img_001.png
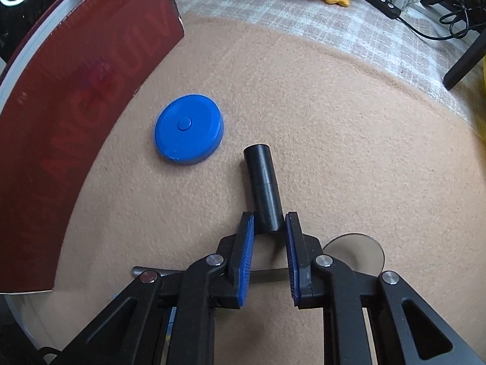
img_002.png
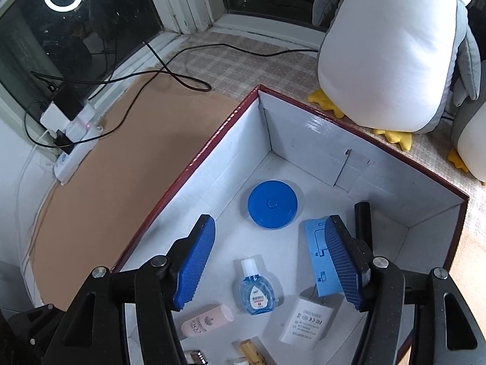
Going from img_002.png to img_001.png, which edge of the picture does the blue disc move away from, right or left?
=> Right.
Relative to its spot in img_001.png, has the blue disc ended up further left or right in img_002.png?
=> Right.
